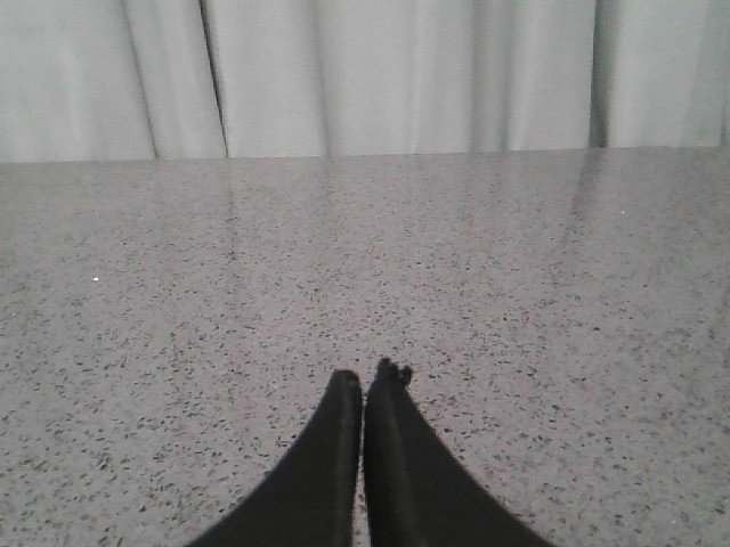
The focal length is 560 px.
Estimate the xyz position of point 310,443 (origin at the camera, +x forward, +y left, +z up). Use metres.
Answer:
(0.084, 0.008, -0.029)

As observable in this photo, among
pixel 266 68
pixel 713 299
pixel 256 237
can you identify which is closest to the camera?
pixel 713 299

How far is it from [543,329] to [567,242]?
0.409 ft

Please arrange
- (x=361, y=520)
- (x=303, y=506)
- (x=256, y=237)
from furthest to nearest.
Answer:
1. (x=256, y=237)
2. (x=361, y=520)
3. (x=303, y=506)

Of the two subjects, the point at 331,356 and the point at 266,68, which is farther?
the point at 266,68

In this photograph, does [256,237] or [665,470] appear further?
[256,237]

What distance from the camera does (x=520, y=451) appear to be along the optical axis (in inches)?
8.56

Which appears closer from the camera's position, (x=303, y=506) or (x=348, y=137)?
(x=303, y=506)

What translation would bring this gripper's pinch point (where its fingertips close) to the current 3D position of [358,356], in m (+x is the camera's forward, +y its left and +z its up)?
(0.158, 0.003, -0.018)

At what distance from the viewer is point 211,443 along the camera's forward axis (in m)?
0.22

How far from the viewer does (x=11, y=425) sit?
23.2 cm

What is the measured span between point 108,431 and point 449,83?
0.46 m

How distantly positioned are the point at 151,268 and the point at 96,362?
4.06 inches

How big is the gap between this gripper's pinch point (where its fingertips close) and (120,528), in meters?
0.12

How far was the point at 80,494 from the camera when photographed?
20.0cm

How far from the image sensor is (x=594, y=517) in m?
0.19

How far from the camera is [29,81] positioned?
0.53 m

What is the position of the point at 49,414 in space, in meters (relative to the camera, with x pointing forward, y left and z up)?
(0.238, 0.132, -0.069)

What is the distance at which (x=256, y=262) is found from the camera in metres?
0.37

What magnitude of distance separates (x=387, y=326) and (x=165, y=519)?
143 mm

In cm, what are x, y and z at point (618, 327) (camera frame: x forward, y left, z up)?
(29.8, -13.3, -4.0)

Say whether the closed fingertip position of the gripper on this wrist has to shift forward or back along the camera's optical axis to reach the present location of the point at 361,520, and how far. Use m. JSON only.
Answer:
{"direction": "forward", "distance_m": 0.074}

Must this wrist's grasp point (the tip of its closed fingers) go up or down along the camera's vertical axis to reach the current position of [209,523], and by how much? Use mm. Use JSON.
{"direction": "down", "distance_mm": 58}

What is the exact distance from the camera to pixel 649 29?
0.58 m

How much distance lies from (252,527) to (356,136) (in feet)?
1.85

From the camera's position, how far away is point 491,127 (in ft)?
2.04

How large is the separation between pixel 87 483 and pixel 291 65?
0.44m
